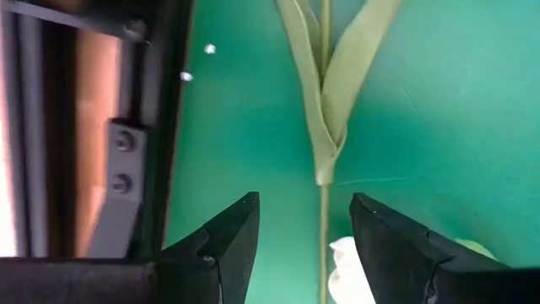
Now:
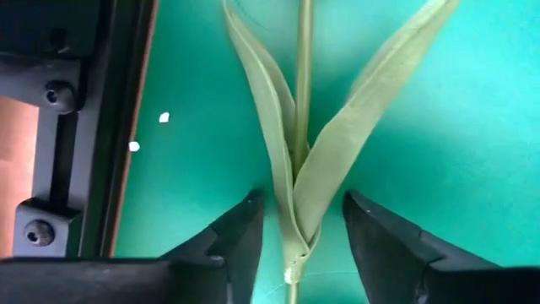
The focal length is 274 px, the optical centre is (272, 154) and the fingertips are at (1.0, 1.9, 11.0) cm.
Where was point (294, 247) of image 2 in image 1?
[323, 150]
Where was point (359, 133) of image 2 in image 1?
[372, 35]
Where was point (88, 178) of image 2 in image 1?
[156, 100]
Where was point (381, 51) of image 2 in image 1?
out of view
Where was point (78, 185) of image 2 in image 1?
[149, 106]
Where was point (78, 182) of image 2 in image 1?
[149, 104]
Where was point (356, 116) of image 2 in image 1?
[370, 22]
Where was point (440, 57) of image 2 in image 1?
out of view
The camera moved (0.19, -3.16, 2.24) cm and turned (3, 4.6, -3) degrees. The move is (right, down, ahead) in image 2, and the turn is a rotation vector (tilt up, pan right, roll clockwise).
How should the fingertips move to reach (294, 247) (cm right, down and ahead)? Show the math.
Match in image 1: (323, 150)
Lens distortion: small
Without the rotation = (323, 150) rotated by (-3, -4.6, 3) degrees = (300, 166)
Disparity in y = 166 - 247 = -81 px
Pixels from centre = 166 - 154 = 12 px
Depth = (focal length * move down - pixels from centre * move ahead) / disparity = (274 * (-3.16) - 12 * 2.24) / (-81) = (-865.84 - 26.88) / (-81) = -892.72 / (-81) = 11.0 cm
Right of the camera = (x - centre x) * depth / focal length = (294 - 272) * 11.0 / 274 = 0.9 cm
Down from the camera = (y - centre y) * depth / focal length = (247 - 154) * 11.0 / 274 = 3.7 cm
From the fingertips = (right, down, depth) - fingertips = (0.9, 3.7, 11.0) - (1.0, 1.9, 11.0) = (-0.1, 1.8, 0.0) cm
Would the fingertips close on that exact spot? maybe
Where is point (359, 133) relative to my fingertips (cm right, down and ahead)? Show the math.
Match in image 1: (372, 35)
Lens distortion: small
Without the rotation = (372, 35) rotated by (-3, -4.6, 3) degrees = (351, 59)
Disparity in y = 59 - 133 = -74 px
Pixels from centre = 59 - 154 = -95 px
Depth = (focal length * move down - pixels from centre * move ahead) / disparity = (274 * (-3.16) - (-95) * 2.24) / (-74) = (-865.84 - (-212.8)) / (-74) = -653.04 / (-74) = 8.8 cm
Right of the camera = (x - centre x) * depth / focal length = (359 - 272) * 8.8 / 274 = 2.8 cm
Down from the camera = (y - centre y) * depth / focal length = (133 - 154) * 8.8 / 274 = -0.7 cm
From the fingertips = (right, down, depth) - fingertips = (2.8, -0.7, 8.8) - (1.0, 1.9, 11.0) = (1.8, -2.6, -2.2) cm
Would the fingertips close on that exact spot? no
